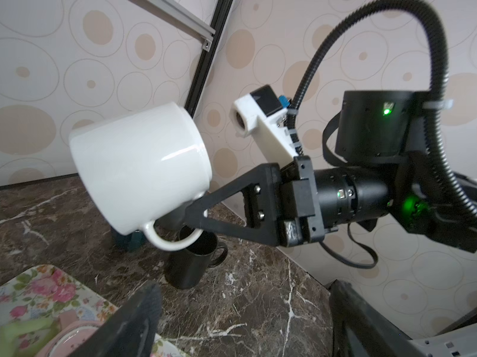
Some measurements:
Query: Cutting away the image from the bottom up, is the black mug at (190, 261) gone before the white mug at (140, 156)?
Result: yes
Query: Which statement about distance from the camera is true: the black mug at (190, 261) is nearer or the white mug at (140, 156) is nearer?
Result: the white mug is nearer
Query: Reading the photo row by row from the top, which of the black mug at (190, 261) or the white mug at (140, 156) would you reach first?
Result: the white mug
